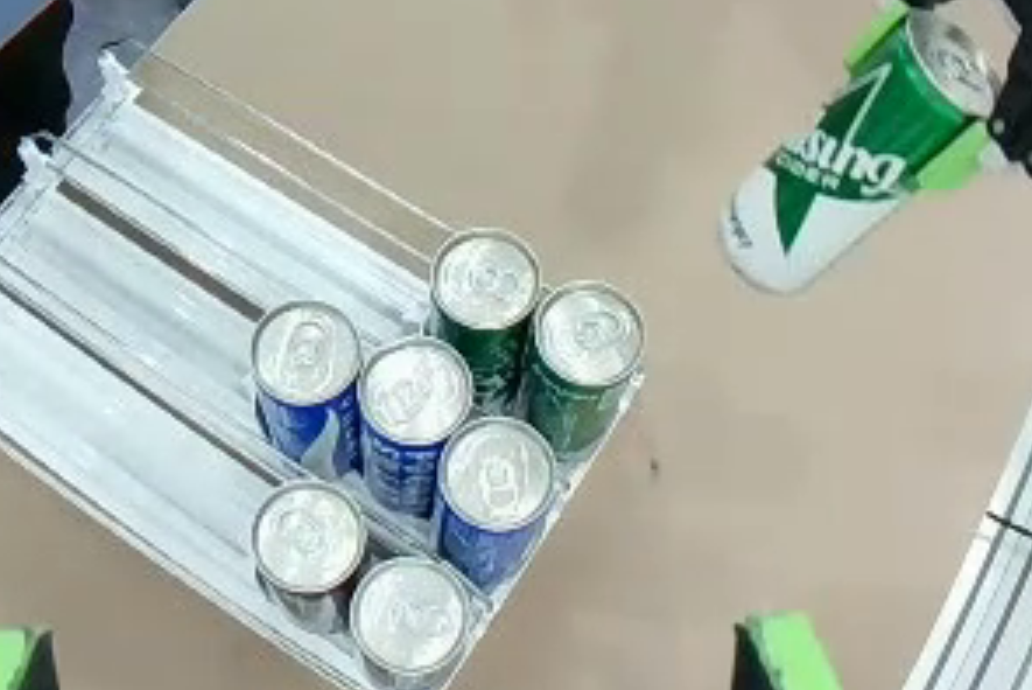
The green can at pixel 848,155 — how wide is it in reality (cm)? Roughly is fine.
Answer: My estimate is 5 centimeters.
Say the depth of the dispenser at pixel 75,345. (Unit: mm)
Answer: 708 millimeters.
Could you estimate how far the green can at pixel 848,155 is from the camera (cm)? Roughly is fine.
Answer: 46 centimeters.
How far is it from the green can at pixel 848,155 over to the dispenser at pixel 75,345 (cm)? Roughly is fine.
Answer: Straight line: 44 centimeters.
